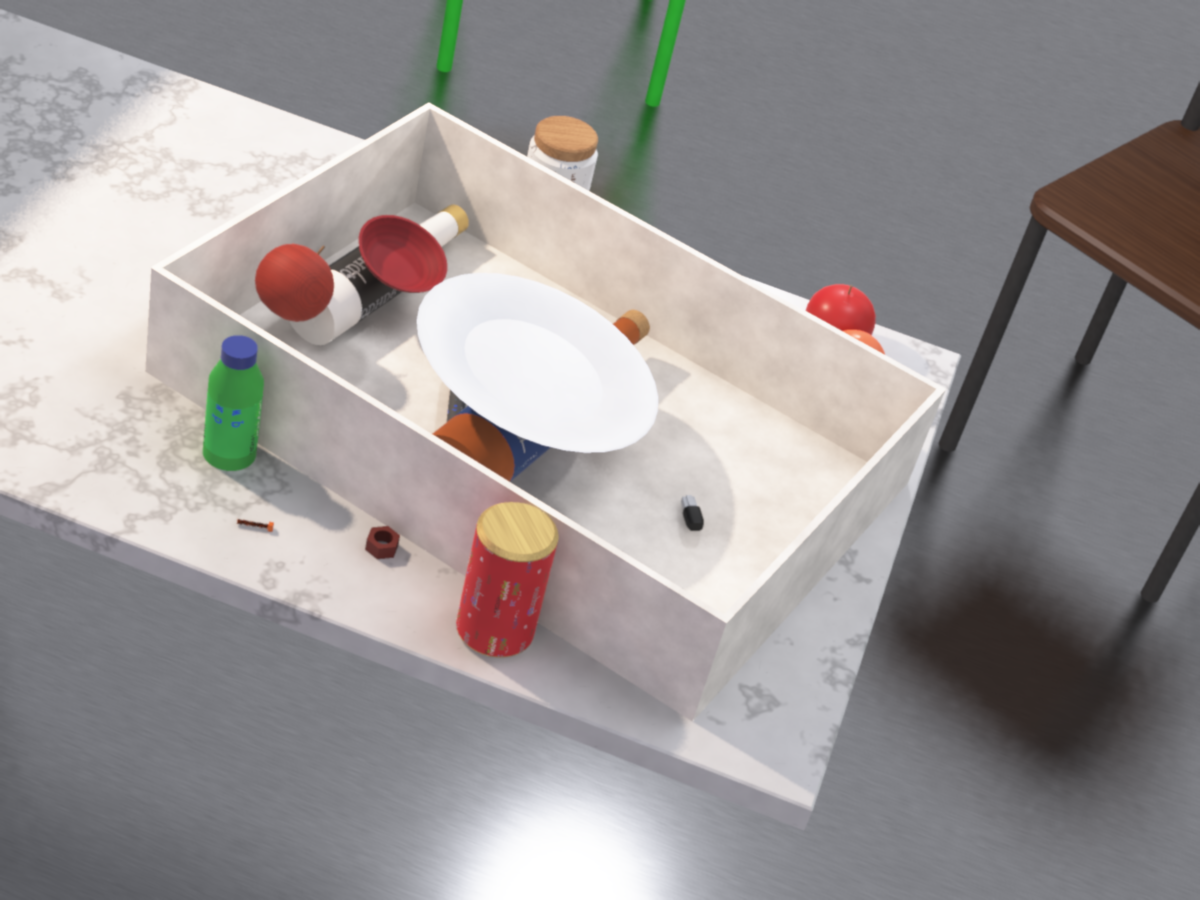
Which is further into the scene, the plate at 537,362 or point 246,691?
Point 246,691.
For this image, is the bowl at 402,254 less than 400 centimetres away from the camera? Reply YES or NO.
YES.
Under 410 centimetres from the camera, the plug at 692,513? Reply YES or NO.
YES.
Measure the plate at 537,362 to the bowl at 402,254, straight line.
22 centimetres.
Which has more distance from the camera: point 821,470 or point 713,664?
Point 821,470.
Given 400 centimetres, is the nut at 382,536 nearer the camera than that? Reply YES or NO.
YES.
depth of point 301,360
171 centimetres.
